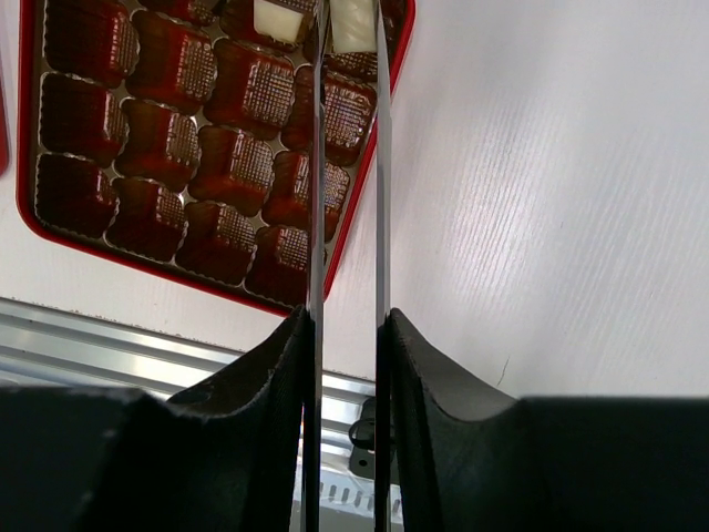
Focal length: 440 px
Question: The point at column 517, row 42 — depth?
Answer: Looks like 24.0 cm.

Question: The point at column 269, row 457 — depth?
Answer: Looks like 7.3 cm.

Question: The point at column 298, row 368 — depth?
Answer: Looks like 10.8 cm.

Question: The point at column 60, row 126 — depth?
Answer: Looks like 24.2 cm.

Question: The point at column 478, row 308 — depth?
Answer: Looks like 29.5 cm.

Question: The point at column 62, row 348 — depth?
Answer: Looks like 34.1 cm.

